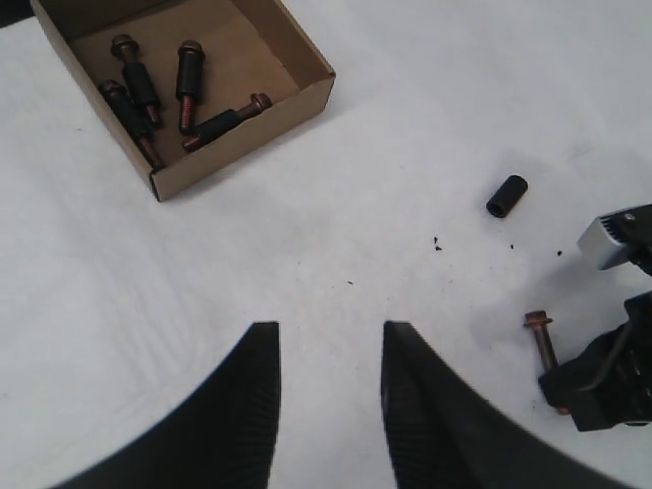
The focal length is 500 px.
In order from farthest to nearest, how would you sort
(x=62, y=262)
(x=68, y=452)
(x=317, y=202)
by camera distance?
(x=317, y=202) > (x=62, y=262) > (x=68, y=452)

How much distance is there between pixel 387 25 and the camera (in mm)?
438

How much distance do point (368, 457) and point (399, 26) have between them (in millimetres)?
344

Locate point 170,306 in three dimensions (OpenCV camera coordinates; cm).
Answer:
(-10.3, 5.5, 33.2)

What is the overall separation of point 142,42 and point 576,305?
388mm

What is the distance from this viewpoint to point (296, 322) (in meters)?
0.34

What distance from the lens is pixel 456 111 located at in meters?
0.42

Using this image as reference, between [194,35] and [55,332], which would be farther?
[194,35]

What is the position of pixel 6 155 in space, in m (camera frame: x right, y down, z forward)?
(-0.216, -0.045, 0.343)

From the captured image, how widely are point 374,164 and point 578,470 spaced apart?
1.116 ft

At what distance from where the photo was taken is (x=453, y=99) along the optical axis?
16.86 inches

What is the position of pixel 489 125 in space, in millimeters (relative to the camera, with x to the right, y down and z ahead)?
(137, -82, 427)

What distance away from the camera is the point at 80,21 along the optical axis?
365 millimetres

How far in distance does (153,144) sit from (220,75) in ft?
0.25

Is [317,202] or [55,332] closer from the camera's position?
[55,332]

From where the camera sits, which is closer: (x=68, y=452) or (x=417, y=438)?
(x=417, y=438)

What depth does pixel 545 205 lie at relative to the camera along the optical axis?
16.27 inches

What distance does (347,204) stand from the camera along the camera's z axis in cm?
38.0

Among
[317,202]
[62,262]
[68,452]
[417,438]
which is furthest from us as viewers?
[317,202]

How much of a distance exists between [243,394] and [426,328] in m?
0.29

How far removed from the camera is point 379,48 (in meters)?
0.43

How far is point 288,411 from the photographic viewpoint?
32.6cm

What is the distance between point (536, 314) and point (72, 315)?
1.052 ft
